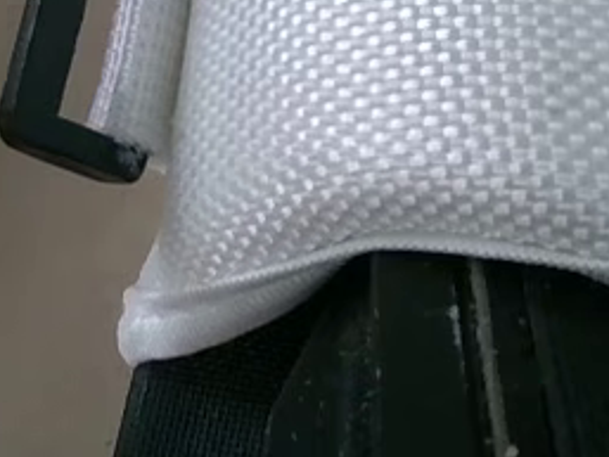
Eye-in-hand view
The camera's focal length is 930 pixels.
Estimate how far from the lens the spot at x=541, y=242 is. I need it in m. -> 0.062 m
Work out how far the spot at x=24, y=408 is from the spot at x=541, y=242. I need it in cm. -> 9.2 cm
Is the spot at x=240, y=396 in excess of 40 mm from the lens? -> yes
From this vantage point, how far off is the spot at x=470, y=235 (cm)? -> 6.3 cm
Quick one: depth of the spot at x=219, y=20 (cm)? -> 8.3 cm
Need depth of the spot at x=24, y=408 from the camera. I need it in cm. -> 13.3 cm
